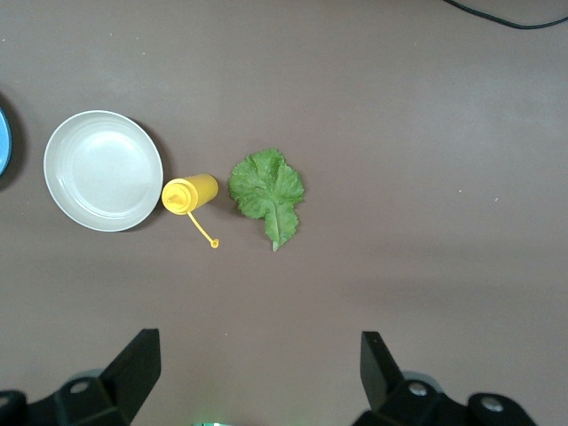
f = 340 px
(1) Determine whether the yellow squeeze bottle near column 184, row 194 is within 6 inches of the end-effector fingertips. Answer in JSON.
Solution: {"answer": false}
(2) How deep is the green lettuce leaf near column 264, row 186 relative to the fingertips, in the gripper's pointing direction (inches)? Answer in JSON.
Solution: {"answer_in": 16}
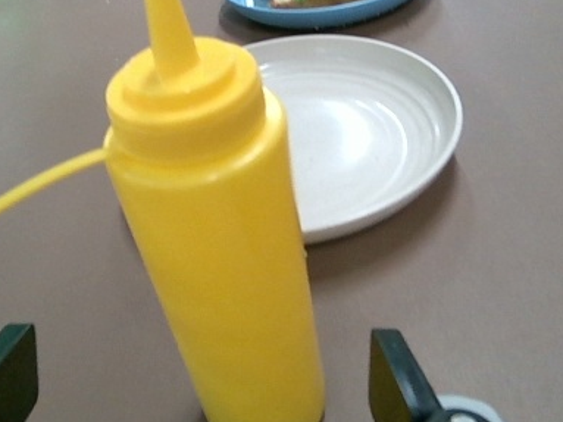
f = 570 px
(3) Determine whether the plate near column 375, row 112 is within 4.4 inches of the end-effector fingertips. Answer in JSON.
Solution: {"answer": false}
